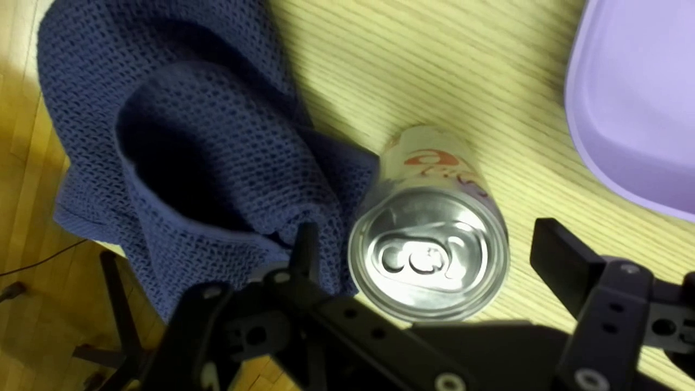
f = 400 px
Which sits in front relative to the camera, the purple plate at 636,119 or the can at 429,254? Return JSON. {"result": "can"}
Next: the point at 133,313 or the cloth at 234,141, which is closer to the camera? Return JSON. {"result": "cloth at 234,141"}
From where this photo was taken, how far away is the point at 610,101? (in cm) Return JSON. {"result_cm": 19.3}
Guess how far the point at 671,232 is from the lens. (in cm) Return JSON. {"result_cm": 21.1}
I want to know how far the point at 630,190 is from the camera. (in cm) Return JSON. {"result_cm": 18.5}
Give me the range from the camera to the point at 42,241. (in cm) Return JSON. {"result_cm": 130.6}
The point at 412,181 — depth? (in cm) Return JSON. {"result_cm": 14.2}
